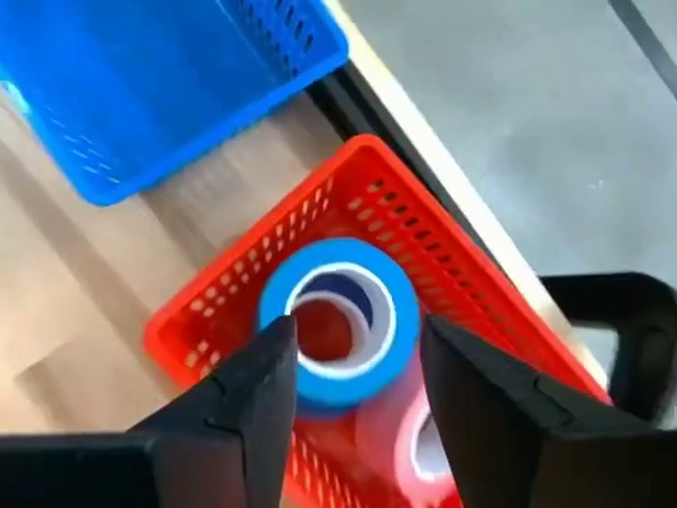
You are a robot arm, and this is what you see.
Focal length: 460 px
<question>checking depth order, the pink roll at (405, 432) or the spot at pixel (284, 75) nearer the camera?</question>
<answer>the pink roll at (405, 432)</answer>
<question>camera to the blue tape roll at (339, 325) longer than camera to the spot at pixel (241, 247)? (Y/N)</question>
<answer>Y</answer>
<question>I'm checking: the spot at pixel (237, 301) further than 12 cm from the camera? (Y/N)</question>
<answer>Y</answer>
